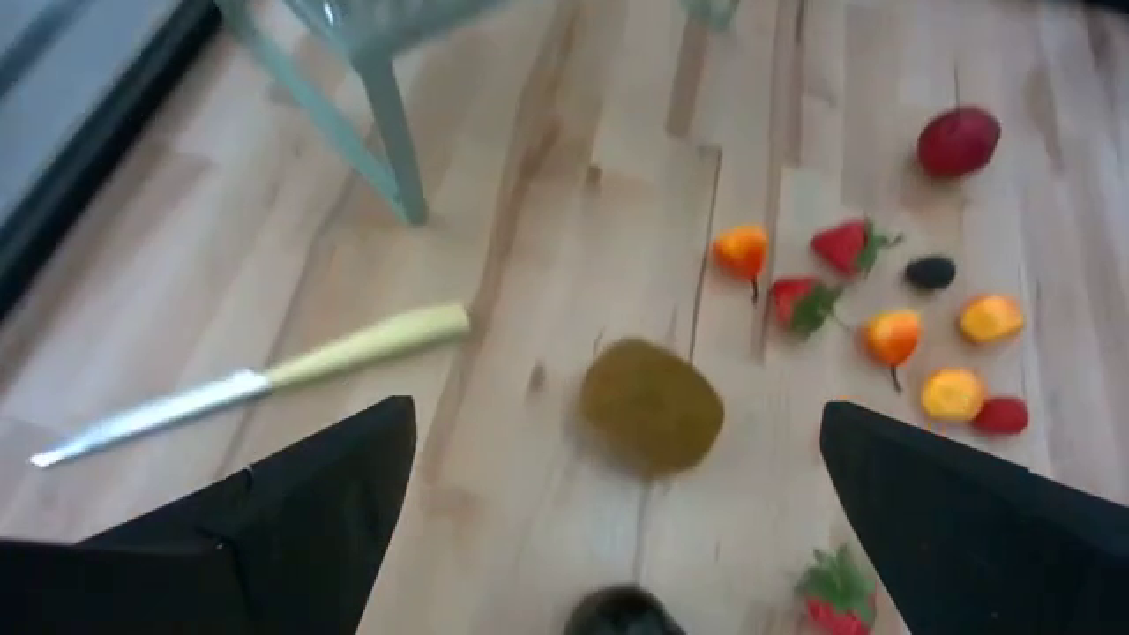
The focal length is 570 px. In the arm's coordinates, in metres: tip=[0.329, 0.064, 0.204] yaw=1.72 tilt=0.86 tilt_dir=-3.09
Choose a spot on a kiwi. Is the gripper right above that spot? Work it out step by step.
Kiwi: at (653, 411)
Where the gripper would land: (548, 552)
Error right in the picture ~ 0.044 m
Error up in the picture ~ 0.056 m
Picture right, in the arm's axes = (cos(yaw), sin(yaw)) = (cos(1.72), sin(1.72)) = (-0.149, 0.989)
Picture up, in the arm's axes = (-sin(yaw), cos(yaw)) = (-0.989, -0.149)
Move = error right * picture right + error up * picture up = 0.044 * (-0.149, 0.989) + 0.056 * (-0.989, -0.149) = (-0.062, 0.035) m
Target = tip + move = (0.329, 0.064) + (-0.062, 0.035) = (0.267, 0.099) m
Length of the move = sqrt((-0.062)**2 + 0.035**2) = 0.071 m
Lined up (within 0.02 m)? 0.071 >= 0.02, so no
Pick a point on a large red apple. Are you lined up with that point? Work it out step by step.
Large red apple: at (958, 140)
Where the gripper would land: (548, 552)
Error right in the picture ~ 0.270 m
Error up in the picture ~ 0.256 m
Picture right, in the arm's axes = (cos(yaw), sin(yaw)) = (cos(1.72), sin(1.72)) = (-0.149, 0.989)
Picture up, in the arm's axes = (-sin(yaw), cos(yaw)) = (-0.989, -0.149)
Move = error right * picture right + error up * picture up = 0.270 * (-0.149, 0.989) + 0.256 * (-0.989, -0.149) = (-0.293, 0.229) m
Target = tip + move = (0.329, 0.064) + (-0.293, 0.229) = (0.036, 0.293) m
Length of the move = sqrt((-0.293)**2 + 0.229**2) = 0.372 m
Lined up (within 0.02 m)? 0.372 >= 0.02, so no
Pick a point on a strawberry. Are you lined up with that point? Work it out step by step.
Strawberry: at (849, 244)
Where the gripper would land: (548, 552)
Error right in the picture ~ 0.181 m
Error up in the picture ~ 0.177 m
Picture right, in the arm's axes = (cos(yaw), sin(yaw)) = (cos(1.72), sin(1.72)) = (-0.149, 0.989)
Picture up, in the arm's axes = (-sin(yaw), cos(yaw)) = (-0.989, -0.149)
Move = error right * picture right + error up * picture up = 0.181 * (-0.149, 0.989) + 0.177 * (-0.989, -0.149) = (-0.202, 0.153) m
Target = tip + move = (0.329, 0.064) + (-0.202, 0.153) = (0.127, 0.217) m
Length of the move = sqrt((-0.202)**2 + 0.153**2) = 0.253 m
Lined up (within 0.02 m)? 0.253 >= 0.02, so no
